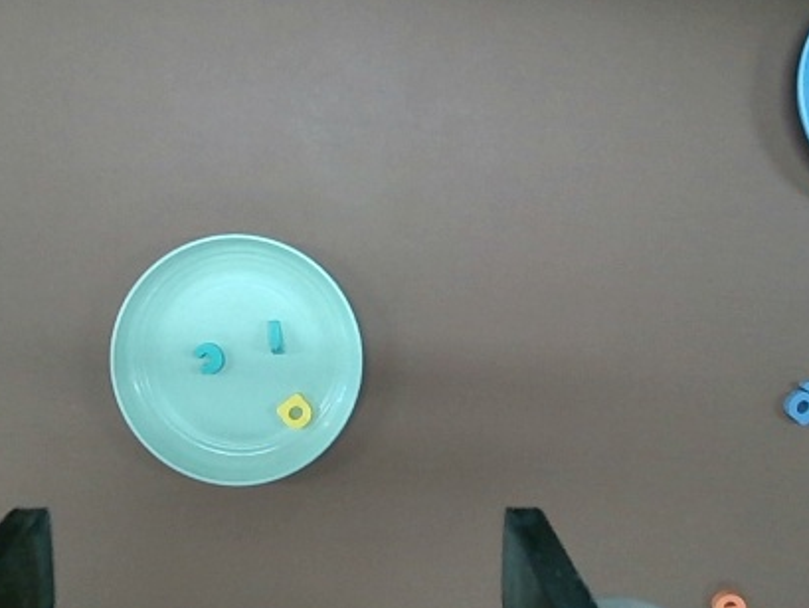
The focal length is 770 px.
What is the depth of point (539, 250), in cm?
61.8
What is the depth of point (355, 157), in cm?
61.7
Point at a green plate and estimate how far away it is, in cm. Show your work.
Position in the image: (210, 412)
Edge pixels: (111, 360), (360, 360)
Size in the image = 360 - 111 = 249 px
Physical size ~ 19.5 cm
Depth = focal length * physical size / size in the image = 770 * 19.5 / 249 = 60.3 cm
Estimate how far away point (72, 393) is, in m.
0.624
